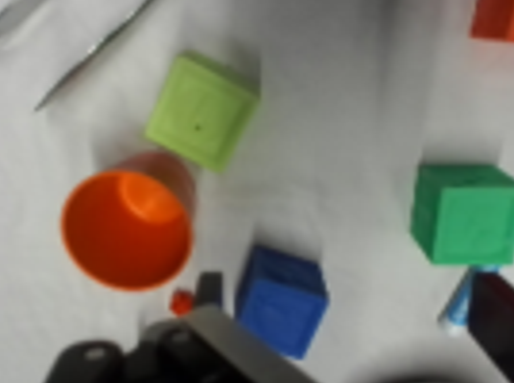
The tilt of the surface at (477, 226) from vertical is 90 deg.
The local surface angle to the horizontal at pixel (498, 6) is 89 deg.
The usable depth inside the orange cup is 7.4 centimeters.
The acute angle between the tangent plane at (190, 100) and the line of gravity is 84 deg.
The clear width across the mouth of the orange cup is 7.1 centimeters.
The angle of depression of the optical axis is 72 deg.
